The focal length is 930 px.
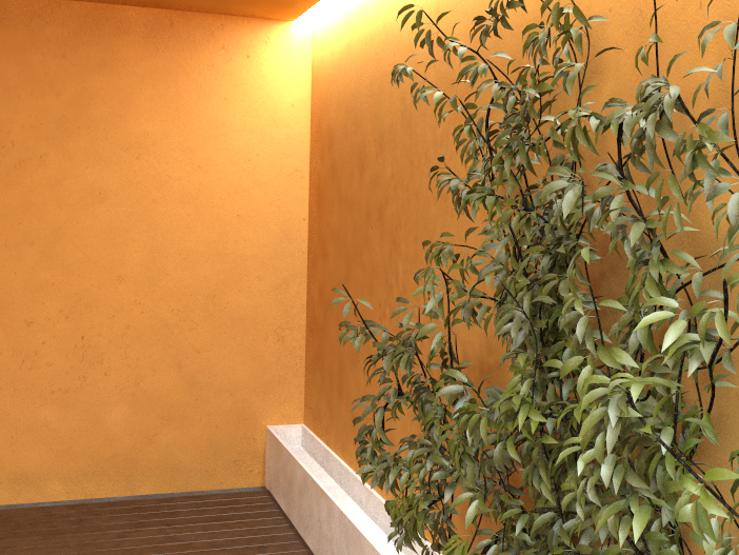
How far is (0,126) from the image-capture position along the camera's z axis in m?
5.46

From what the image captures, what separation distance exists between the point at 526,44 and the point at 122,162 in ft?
11.7

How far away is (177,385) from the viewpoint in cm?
589

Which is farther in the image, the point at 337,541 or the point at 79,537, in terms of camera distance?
the point at 79,537

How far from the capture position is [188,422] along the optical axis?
593cm

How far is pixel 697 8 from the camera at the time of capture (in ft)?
7.62

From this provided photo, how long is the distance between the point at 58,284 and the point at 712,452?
14.2 ft

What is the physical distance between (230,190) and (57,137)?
3.49 ft

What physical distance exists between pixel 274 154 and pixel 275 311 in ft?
3.30

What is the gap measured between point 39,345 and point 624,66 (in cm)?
415

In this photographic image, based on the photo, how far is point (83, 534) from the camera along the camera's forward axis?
5131 millimetres

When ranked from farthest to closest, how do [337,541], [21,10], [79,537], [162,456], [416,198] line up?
[162,456]
[21,10]
[79,537]
[337,541]
[416,198]

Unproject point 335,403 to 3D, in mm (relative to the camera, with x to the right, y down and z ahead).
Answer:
(-199, 737, 5451)

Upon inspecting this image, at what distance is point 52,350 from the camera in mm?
5644

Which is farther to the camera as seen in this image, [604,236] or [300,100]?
[300,100]

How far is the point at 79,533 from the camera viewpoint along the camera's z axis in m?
5.15

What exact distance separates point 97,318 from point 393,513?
3163 mm

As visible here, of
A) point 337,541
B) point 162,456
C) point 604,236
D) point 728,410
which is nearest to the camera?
point 728,410

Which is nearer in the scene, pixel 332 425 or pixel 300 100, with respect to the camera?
pixel 332 425

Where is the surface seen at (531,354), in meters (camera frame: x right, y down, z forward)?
(0.40, 0.19, 2.32)

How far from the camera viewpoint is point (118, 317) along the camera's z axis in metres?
5.75

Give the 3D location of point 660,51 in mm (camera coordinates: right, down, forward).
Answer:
(775, -603, 2470)

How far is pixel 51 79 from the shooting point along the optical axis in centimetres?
552
